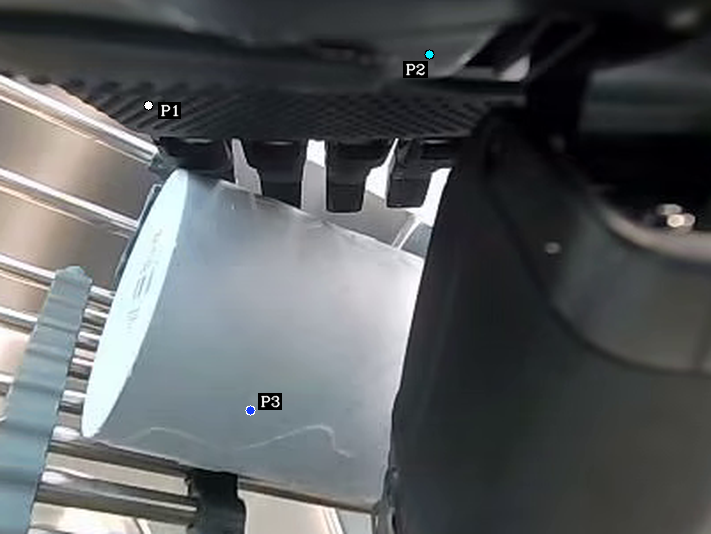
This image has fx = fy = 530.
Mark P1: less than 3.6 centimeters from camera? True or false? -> False
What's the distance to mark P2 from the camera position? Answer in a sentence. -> Looking through the camera, mark P2 is about 5.6 centimeters away.
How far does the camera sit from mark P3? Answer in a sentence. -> The camera sees mark P3 at a depth of 10.2 centimeters.
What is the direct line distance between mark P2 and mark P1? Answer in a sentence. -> The distance separating mark P2 and mark P1 is roughly 4.4 centimeters.
